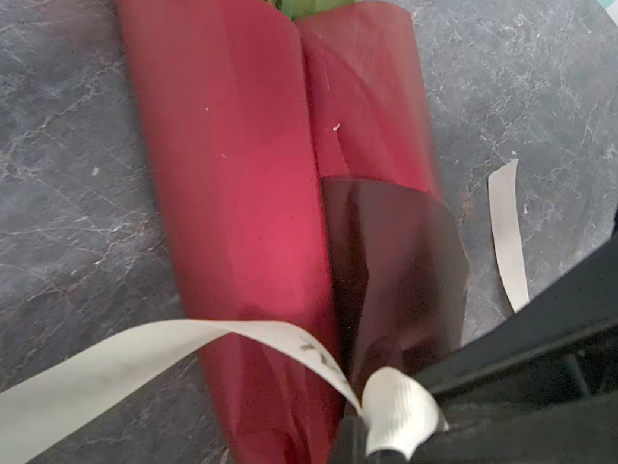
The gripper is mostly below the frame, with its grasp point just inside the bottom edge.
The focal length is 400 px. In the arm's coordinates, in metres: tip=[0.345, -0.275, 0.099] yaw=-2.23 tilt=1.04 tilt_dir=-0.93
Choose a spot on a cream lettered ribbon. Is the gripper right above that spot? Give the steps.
Cream lettered ribbon: pixel (36, 426)
Where the gripper would land: (305, 448)
Offset right in the picture ≈ -0.082 m
Offset up in the picture ≈ 0.006 m
Picture right, in the arm's axes = (cos(yaw), sin(yaw)) = (cos(-2.23), sin(-2.23)) = (-0.612, -0.790)
Picture up, in the arm's axes = (-sin(yaw), cos(yaw)) = (0.790, -0.612)
Move = offset right × picture right + offset up × picture up = -0.082 × (-0.612, -0.790) + 0.006 × (0.790, -0.612) = (0.055, 0.061) m
Goal = tip + move = (0.345, -0.275) + (0.055, 0.061) = (0.400, -0.214) m
Distance to move = √(0.055² + 0.061²) = 0.082 m
Lined up (within 0.02 m)? 0.082 ≥ 0.02, so no
